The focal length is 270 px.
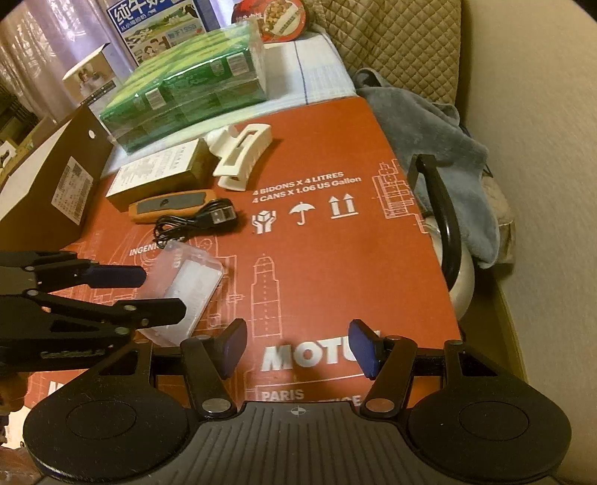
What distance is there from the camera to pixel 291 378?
0.606ft

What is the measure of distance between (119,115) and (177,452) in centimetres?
46.7

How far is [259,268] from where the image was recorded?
0.770 feet

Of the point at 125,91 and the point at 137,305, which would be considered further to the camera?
the point at 125,91

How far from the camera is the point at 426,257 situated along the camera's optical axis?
20.5 cm

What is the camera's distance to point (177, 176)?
27.8 centimetres

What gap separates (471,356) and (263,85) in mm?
417

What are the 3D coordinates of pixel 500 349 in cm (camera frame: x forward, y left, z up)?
(75.0, -70.2, -32.1)

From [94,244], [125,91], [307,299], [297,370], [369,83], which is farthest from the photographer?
[369,83]

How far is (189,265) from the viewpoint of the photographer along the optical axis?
25.0 cm

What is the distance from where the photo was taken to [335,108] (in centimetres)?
32.7

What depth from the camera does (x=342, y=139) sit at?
29.3 centimetres

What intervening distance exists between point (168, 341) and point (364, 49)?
75.2 cm

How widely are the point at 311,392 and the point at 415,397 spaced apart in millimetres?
71

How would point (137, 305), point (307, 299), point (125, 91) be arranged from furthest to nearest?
point (125, 91), point (307, 299), point (137, 305)

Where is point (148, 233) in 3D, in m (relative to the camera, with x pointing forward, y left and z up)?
(0.291, 0.174, 0.028)

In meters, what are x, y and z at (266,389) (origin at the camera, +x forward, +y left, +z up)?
(0.184, 0.023, -0.095)

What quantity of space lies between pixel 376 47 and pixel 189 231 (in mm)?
674

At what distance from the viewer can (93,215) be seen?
347 millimetres

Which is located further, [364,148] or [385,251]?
[364,148]

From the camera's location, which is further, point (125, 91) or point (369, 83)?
point (369, 83)

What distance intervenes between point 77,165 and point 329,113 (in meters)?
0.405

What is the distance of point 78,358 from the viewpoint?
93mm
